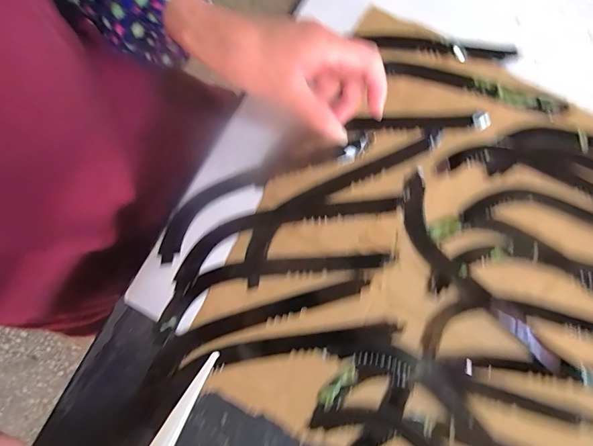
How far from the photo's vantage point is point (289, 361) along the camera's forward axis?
0.31 m

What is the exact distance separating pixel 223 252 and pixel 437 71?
25.9 cm

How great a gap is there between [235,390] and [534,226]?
0.951ft

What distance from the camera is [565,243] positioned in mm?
327

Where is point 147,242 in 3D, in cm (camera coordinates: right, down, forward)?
(-16.0, 2.1, 40.7)

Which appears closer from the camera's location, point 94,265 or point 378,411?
point 378,411

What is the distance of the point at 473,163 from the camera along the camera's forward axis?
34.1 centimetres

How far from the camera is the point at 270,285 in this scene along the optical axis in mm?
320

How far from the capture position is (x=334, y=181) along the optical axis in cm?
34.1

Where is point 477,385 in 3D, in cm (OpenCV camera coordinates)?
(14.3, 12.8, 30.1)

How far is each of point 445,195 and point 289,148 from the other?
0.14 metres

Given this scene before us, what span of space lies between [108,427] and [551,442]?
34.8 centimetres

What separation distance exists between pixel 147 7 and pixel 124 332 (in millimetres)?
256

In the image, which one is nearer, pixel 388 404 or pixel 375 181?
pixel 388 404

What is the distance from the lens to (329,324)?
12.40 inches

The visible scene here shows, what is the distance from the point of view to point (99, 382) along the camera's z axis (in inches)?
12.54

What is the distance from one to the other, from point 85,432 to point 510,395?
341 mm

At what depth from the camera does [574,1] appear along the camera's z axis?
0.37 m

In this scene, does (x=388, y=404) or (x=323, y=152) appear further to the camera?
(x=323, y=152)

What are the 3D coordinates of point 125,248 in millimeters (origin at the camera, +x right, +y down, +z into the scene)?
(-170, 25, 378)

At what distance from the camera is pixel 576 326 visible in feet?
1.02
